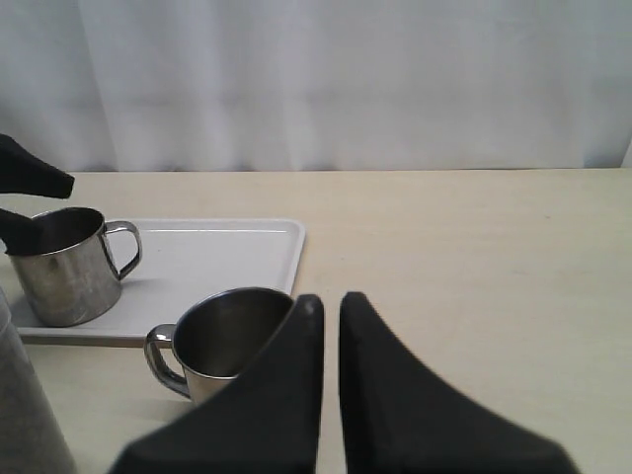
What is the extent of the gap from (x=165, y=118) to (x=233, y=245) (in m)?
0.273

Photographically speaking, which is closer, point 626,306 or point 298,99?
point 626,306

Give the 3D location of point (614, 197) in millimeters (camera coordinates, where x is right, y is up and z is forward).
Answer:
(368, 27, 605)

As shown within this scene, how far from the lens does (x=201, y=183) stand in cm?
71.9

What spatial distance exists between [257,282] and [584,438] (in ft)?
0.982

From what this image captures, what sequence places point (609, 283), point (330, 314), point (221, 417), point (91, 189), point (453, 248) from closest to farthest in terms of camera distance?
point (221, 417), point (330, 314), point (609, 283), point (453, 248), point (91, 189)

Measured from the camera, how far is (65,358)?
1.365 feet

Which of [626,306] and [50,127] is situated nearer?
[626,306]

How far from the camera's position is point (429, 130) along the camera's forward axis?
67.4 cm

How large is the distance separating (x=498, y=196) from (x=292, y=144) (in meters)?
0.292

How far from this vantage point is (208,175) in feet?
2.436

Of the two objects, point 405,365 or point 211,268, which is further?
point 211,268

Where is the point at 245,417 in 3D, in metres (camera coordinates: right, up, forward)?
(-0.009, -0.025, 0.063)

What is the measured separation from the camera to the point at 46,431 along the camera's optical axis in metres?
0.291

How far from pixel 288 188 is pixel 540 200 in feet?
1.071

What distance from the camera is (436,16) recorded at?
0.597 meters

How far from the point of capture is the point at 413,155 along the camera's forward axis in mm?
697

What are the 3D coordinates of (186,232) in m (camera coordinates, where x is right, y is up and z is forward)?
(-0.156, -0.017, 0.588)

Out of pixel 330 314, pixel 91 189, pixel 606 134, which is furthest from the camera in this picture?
pixel 91 189

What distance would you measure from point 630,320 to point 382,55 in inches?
16.05

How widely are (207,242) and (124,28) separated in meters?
0.325

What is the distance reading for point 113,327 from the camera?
0.447 m

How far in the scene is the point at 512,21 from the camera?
0.589 meters
